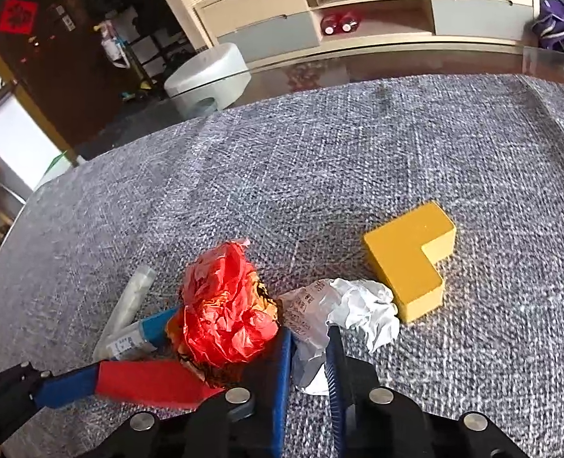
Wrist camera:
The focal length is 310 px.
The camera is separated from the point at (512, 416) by 3 in.
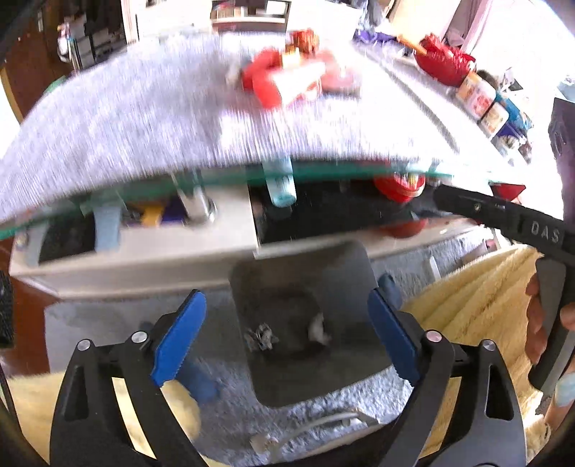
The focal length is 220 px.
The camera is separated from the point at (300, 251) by 11 in.
